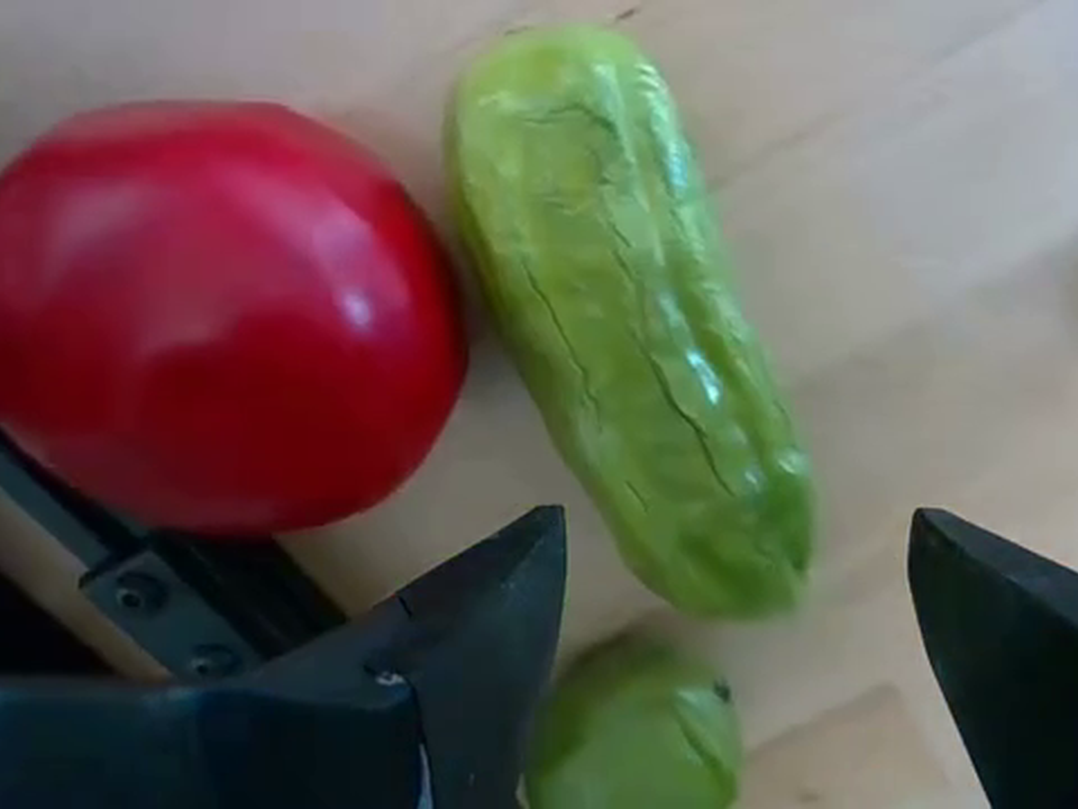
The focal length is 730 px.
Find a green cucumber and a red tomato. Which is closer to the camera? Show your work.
Green cucumber: pixel (623, 315), depth ≈ 12.3 cm
Red tomato: pixel (207, 315), depth ≈ 10.2 cm
Comparison: 10.2 < 12.3
Closer: red tomato
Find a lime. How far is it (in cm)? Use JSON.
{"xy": [632, 731], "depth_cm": 16.2}
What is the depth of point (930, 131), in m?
0.149
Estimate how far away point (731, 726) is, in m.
0.174
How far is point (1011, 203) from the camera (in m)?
0.156
